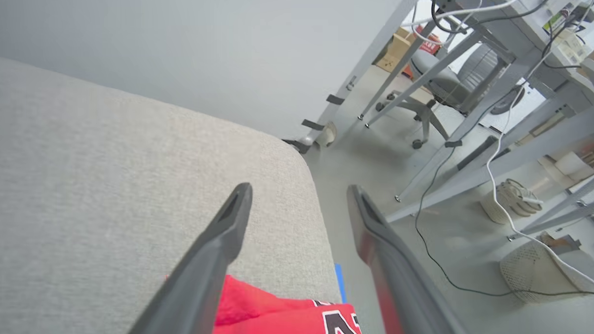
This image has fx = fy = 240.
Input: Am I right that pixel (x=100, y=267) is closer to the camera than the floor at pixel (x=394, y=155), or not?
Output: Yes.
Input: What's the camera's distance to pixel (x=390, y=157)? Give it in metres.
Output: That's 1.360 metres.
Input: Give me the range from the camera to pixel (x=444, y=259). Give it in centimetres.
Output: The camera is 97.9 centimetres from pixel (x=444, y=259).
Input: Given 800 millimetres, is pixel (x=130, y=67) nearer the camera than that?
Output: Yes.
